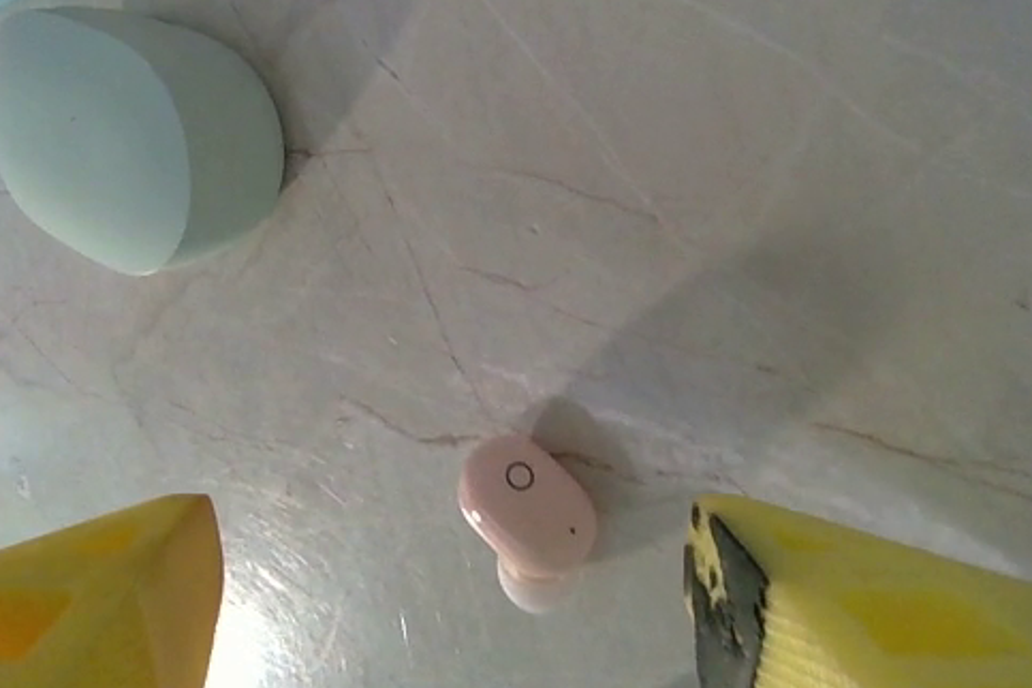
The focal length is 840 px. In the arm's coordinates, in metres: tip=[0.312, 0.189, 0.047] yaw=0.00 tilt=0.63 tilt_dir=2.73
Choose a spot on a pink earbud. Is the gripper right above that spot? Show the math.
Pink earbud: at (526, 509)
Where the gripper would land: (590, 417)
Gap right in the image: about -0.005 m
Gap up in the image: about -0.011 m
Image right, in the arm's axes = (cos(yaw), sin(yaw)) = (cos(0.00), sin(0.00)) = (1.000, 0.000)
Image up, in the arm's axes = (-sin(yaw), cos(yaw)) = (0.000, 1.000)
Move = gap right * image right + gap up * image up = -0.005 * (1.000, 0.000) + (-0.011) * (0.000, 1.000) = (-0.005, -0.011) m
Goal = tip + move = (0.312, 0.189) + (-0.005, -0.011) = (0.307, 0.178) m
Distance to move = sqrt((-0.005)^2 + (-0.011)^2) = 0.012 m
Lined up (within 0.02 m)? 0.012 < 0.02, so yes
